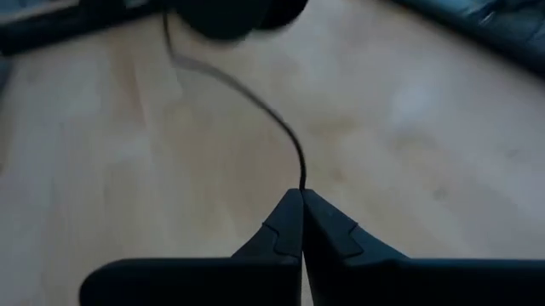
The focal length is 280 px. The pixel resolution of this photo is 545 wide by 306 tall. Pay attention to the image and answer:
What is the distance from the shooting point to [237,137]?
24.4 centimetres

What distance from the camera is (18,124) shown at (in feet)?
0.928

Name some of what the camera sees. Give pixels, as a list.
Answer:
- thin black strand [255, 101]

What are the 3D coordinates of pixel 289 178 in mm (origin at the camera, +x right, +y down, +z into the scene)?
(10, 19, 212)

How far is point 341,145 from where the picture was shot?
22.8 cm

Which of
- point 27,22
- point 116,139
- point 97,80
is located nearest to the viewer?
point 116,139

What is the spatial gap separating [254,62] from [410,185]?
0.685 ft

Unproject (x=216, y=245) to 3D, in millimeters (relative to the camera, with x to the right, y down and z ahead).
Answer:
(-39, 61, 185)

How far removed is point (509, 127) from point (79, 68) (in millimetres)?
458

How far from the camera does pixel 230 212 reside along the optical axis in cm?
19.9

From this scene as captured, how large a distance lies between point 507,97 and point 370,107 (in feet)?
0.395

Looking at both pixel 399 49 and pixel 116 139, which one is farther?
pixel 399 49

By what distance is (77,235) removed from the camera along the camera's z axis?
19.8 cm

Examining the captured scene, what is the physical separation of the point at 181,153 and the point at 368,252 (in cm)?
20.6

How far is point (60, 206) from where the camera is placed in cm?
21.6

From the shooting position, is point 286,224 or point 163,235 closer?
point 286,224

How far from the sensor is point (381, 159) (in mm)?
216

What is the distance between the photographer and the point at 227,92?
0.284 metres
